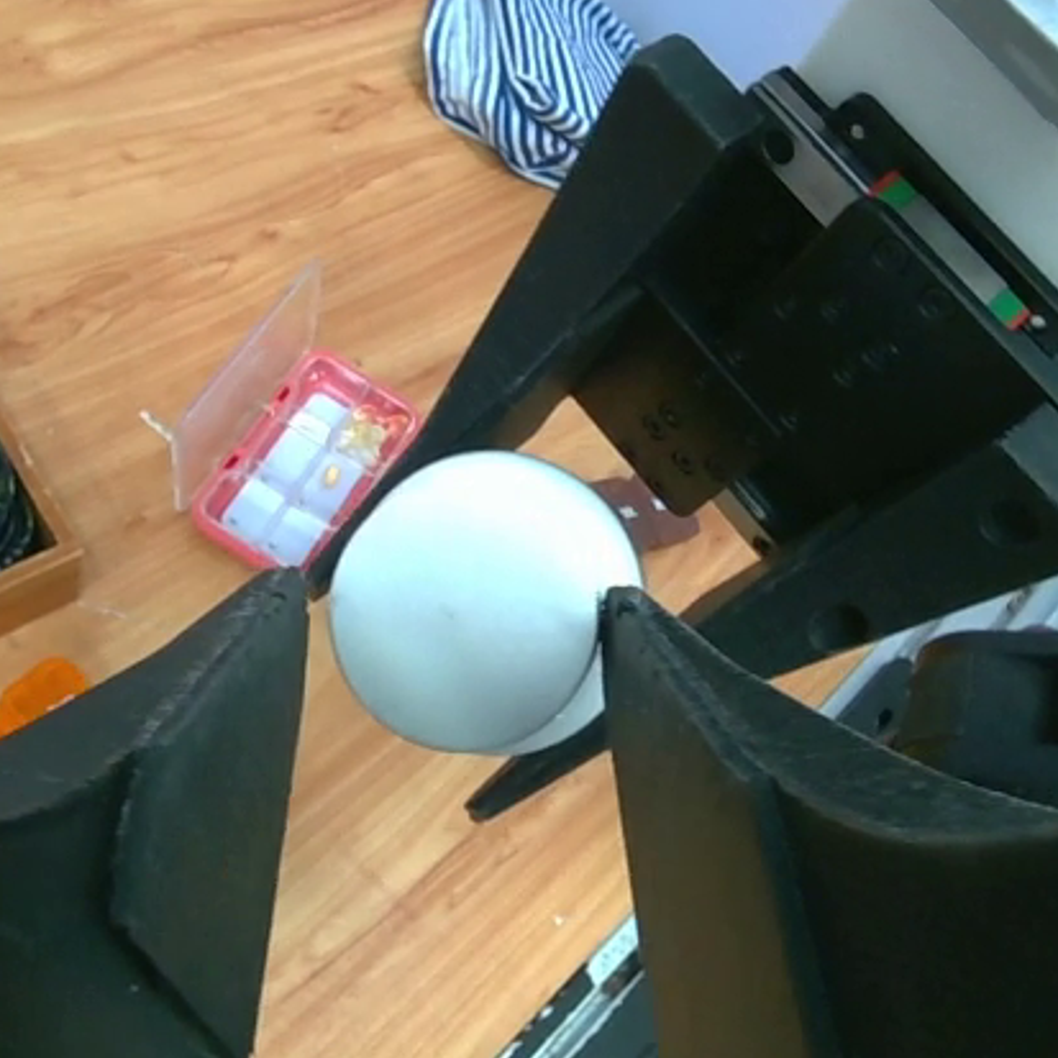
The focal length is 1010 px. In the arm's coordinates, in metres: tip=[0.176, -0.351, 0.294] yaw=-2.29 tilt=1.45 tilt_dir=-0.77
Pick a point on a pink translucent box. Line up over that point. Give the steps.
Pink translucent box: pixel (288, 436)
Where the gripper would land: (443, 602)
Error right in the image ≈ 0.008 m, ignoring height (the point only appears left of the landing spot because of the viewpoint)
Error up in the image ≈ 0.204 m
Image right, in the arm's axes = (cos(yaw), sin(yaw)) = (cos(-2.29), sin(-2.29)) = (-0.659, -0.752)
Image up, in the arm's axes = (-sin(yaw), cos(yaw)) = (0.752, -0.659)
Move = error right × image right + error up × image up = 0.008 × (-0.659, -0.752) + 0.204 × (0.752, -0.659) = (0.148, -0.140) m
Target = tip + move = (0.176, -0.351) + (0.148, -0.140) = (0.324, -0.491) m
Distance to move = √(0.148² + (-0.140)²) = 0.204 m
Lined up before moving (within 0.02 m)? 0.204 ≥ 0.02, so no
